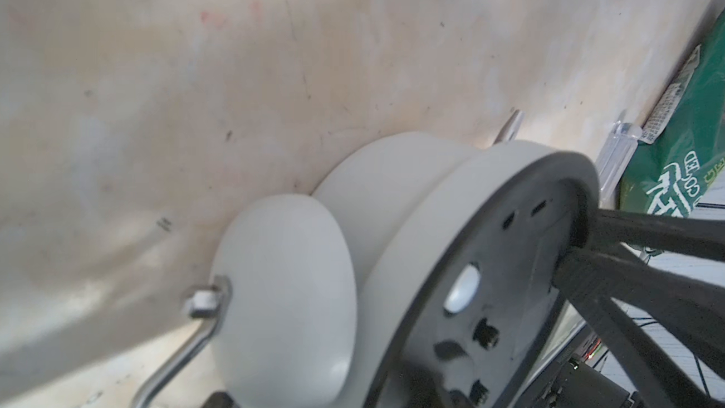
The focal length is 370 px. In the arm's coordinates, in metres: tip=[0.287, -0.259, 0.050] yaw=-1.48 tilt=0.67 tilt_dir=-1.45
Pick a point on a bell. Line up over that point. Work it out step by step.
Bell: pixel (284, 304)
Going straight down, the gripper lands at: (324, 399)
Error right in the image ≈ -0.009 m
Error up in the image ≈ 0.034 m
Image right, in the arm's axes = (cos(yaw), sin(yaw)) = (cos(-1.48), sin(-1.48)) = (0.091, -0.996)
Image up, in the arm's axes = (-sin(yaw), cos(yaw)) = (0.996, 0.091)
Move = error right * image right + error up * image up = -0.009 * (0.091, -0.996) + 0.034 * (0.996, 0.091) = (0.033, 0.012) m
Goal = tip + move = (0.287, -0.259) + (0.033, 0.012) = (0.320, -0.247) m
Distance to move = sqrt(0.033^2 + 0.012^2) = 0.035 m
Lined up already (within 0.02 m)? 0.035 >= 0.02, so no
